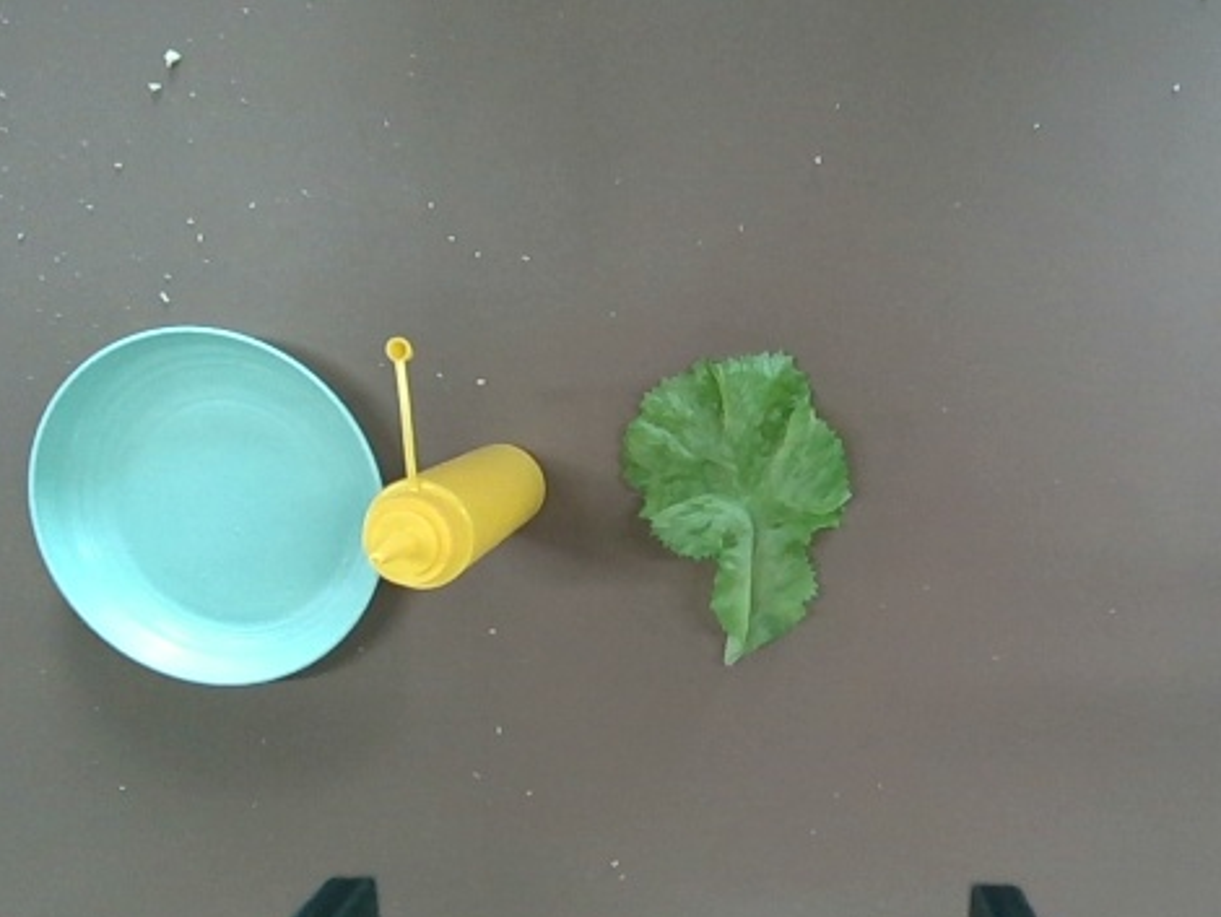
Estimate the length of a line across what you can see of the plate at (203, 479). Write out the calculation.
Actual size ~ 19.5 cm
Edge pixels: (205, 328), (205, 681)
Size in the image = 681 - 328 = 353 px
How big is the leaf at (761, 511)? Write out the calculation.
Actual size ~ 14.1 cm
Edge pixels: (684, 376), (811, 599)
Size in the image = sqrt((811 - 684)**2 + (599 - 376)**2) = 257 px
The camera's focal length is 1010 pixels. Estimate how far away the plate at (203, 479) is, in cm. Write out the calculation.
Distance = focal length * actual size / size in the image = 1010 * 19.5 / 353 = 55.8 cm
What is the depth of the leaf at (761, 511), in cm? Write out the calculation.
Distance = focal length * actual size / size in the image = 1010 * 14.1 / 257 = 55.4 cm
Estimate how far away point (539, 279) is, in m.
0.537
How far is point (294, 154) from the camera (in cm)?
52.7
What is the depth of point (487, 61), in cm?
51.5
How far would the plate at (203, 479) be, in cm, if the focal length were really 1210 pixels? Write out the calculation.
Distance = focal length * actual size / size in the image = 1210 * 19.5 / 353 = 66.8 cm
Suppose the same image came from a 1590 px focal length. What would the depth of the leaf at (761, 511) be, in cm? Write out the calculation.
Distance = focal length * actual size / size in the image = 1590 * 14.1 / 257 = 87.2 cm
